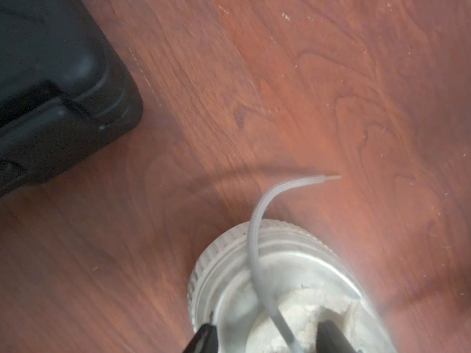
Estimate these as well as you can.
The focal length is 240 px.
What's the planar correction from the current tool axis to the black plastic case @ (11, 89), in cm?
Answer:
Left 8.5 centimeters, then up 8.3 centimeters
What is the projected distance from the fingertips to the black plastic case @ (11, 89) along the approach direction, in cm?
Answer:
Approximately 2.2 centimeters
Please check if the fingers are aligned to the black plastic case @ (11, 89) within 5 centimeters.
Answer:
No
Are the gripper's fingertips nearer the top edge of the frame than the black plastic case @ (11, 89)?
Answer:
No
